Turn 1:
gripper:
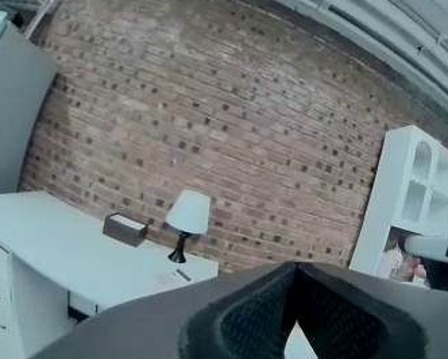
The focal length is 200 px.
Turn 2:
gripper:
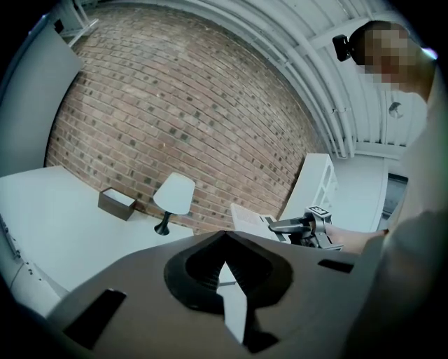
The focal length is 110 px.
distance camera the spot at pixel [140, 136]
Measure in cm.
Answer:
51.6 centimeters
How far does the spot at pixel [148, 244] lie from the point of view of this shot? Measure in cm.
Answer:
40.4 centimeters
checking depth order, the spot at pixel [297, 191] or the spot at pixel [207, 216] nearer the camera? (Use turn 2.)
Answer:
the spot at pixel [207, 216]
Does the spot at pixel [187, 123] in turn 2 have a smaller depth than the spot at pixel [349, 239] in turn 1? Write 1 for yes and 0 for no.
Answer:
1
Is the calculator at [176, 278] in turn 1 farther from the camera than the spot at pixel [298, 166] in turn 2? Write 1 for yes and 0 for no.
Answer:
0
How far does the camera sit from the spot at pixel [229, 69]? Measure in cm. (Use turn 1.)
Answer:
118.2 centimeters
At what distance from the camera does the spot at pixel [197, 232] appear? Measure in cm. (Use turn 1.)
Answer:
101.7 centimeters
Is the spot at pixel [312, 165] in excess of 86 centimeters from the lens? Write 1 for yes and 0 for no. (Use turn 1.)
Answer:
1
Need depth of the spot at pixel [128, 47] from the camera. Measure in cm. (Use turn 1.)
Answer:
118.5 centimeters
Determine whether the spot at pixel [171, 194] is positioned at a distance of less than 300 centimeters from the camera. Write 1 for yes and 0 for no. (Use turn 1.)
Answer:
1
